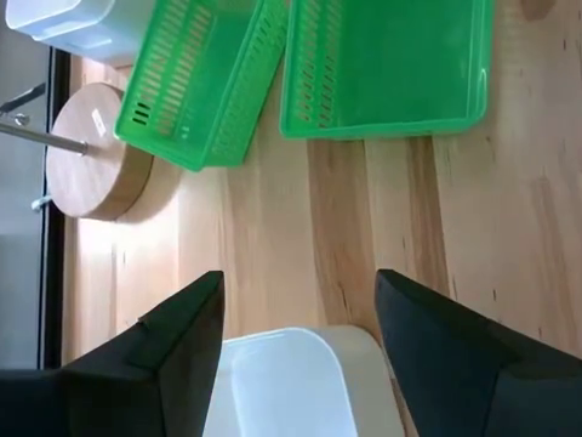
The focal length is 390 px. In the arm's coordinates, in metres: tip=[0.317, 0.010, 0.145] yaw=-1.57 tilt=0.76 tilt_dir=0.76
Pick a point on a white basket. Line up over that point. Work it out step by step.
White basket: at (285, 382)
Where the gripper would land: (430, 289)
Offset right in the picture ≈ -0.106 m
Offset up in the picture ≈ -0.067 m
Picture right, in the arm's axes = (cos(yaw), sin(yaw)) = (cos(-1.57), sin(-1.57)) = (0.001, -1.000)
Picture up, in the arm's axes = (-sin(yaw), cos(yaw)) = (1.000, 0.001)
Move = offset right · picture right + offset up · picture up = -0.106 · (0.001, -1.000) + (-0.067) · (1.000, 0.001) = (-0.067, 0.106) m
New position = tip + move = (0.317, 0.010) + (-0.067, 0.106) = (0.250, 0.116) m
Distance to move = √((-0.067)² + 0.106²) = 0.125 m
Lined up before moving (within 0.02 m)? 0.125 ≥ 0.02, so no
